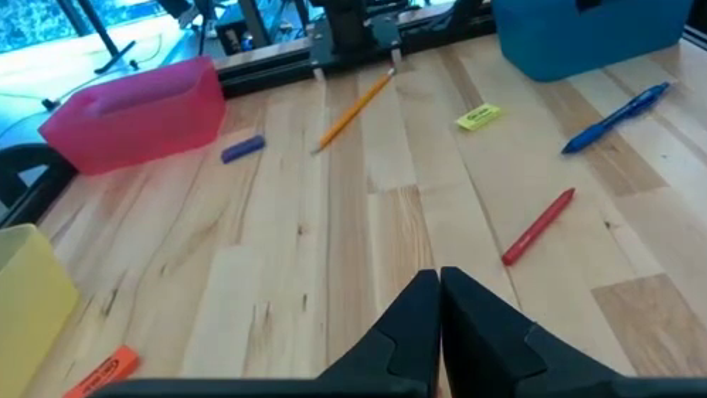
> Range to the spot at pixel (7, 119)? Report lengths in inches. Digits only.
137.2
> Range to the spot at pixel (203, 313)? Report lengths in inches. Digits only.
13.2
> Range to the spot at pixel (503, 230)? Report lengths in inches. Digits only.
12.5
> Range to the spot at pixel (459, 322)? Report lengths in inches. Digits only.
3.1
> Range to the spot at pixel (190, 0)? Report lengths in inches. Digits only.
134.1
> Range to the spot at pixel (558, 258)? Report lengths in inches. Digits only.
11.2
